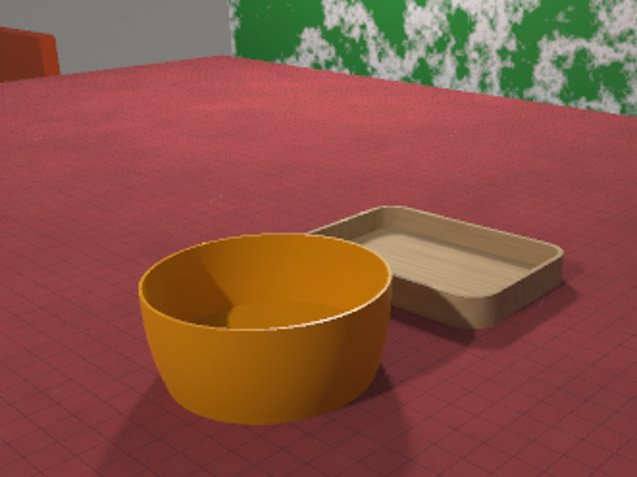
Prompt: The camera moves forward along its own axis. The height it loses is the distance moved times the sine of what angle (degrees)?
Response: 20

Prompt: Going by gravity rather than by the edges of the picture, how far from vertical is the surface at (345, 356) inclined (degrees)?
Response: 6

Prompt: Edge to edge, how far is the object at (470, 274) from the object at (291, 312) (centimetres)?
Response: 2.7

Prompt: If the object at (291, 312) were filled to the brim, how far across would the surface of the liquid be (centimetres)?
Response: 8.2

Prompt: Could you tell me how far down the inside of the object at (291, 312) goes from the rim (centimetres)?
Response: 2.7

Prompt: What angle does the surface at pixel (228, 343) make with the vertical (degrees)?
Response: 1

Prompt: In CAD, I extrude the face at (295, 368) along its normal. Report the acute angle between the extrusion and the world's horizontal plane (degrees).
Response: 6

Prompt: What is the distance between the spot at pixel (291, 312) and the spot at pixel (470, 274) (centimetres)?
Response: 9.1

